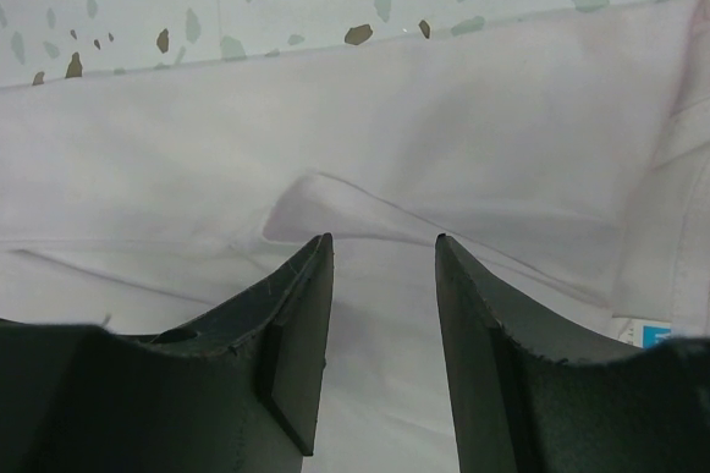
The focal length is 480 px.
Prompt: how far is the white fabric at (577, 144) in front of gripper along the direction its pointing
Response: ~2 in

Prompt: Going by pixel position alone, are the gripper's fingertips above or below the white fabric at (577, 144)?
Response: below

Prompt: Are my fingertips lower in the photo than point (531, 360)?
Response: no

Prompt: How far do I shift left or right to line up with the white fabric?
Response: 3 in right

